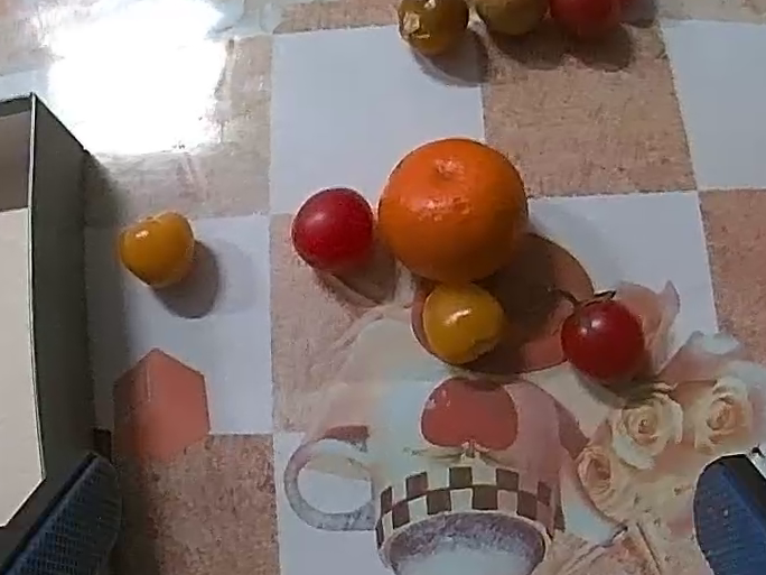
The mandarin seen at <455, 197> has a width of 1.5 inches.
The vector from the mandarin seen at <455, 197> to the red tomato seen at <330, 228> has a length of 1.4 inches.
